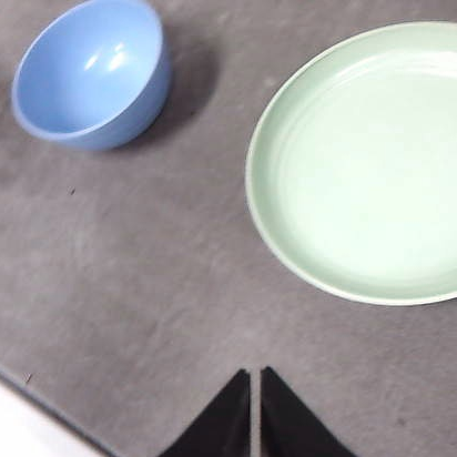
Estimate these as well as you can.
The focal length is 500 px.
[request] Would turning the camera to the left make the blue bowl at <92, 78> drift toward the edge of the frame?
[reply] no
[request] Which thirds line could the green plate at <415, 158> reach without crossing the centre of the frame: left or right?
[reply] right
